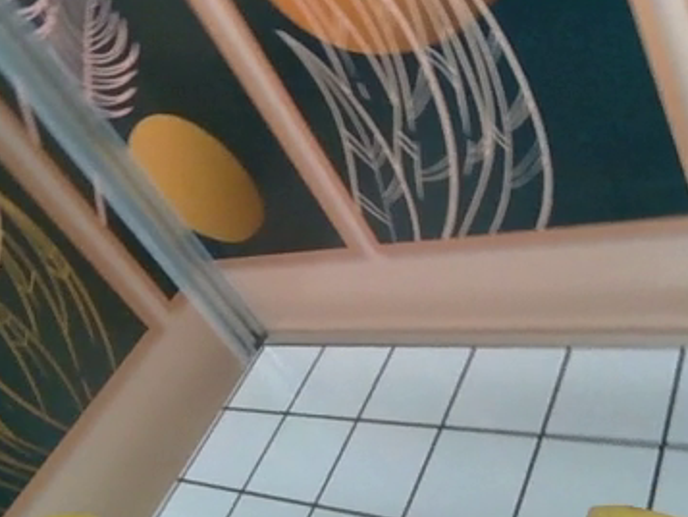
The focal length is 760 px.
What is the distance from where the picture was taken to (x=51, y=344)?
2.676 ft

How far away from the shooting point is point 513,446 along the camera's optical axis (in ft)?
2.156

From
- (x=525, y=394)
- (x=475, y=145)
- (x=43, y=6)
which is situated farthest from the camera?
(x=43, y=6)

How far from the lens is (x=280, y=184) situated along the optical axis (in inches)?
31.16

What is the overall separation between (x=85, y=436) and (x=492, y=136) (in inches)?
21.56

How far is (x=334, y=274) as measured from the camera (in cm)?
85.9

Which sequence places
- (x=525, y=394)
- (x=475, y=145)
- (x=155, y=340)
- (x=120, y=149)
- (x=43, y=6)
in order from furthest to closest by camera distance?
(x=155, y=340), (x=120, y=149), (x=43, y=6), (x=525, y=394), (x=475, y=145)

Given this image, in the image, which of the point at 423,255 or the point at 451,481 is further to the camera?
the point at 423,255

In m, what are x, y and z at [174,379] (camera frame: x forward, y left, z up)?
(0.934, 0.210, -0.149)

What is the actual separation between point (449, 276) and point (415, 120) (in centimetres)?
18.9

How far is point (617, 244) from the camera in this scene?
65.0 centimetres

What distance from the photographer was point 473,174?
0.664 metres

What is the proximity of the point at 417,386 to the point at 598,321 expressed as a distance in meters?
0.187

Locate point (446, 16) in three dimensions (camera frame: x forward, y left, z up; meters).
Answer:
(0.567, -0.075, 0.179)

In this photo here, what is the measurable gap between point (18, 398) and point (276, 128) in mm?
390

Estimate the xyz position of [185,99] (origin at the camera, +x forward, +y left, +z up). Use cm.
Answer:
(76.1, 15.9, 15.9)

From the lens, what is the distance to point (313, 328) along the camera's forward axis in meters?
0.944

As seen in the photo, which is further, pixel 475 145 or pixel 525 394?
pixel 525 394

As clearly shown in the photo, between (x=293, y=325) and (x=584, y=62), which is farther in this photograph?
(x=293, y=325)

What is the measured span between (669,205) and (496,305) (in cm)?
22.1

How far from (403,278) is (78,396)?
38.2 cm

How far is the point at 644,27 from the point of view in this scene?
0.508m

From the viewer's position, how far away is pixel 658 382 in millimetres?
634
